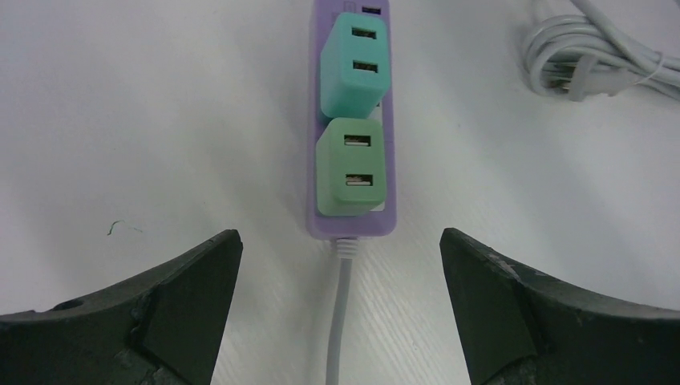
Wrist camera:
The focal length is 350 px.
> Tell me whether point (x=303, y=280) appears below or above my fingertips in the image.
below
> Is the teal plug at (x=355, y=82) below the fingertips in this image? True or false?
false
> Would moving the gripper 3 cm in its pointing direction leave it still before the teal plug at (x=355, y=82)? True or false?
true
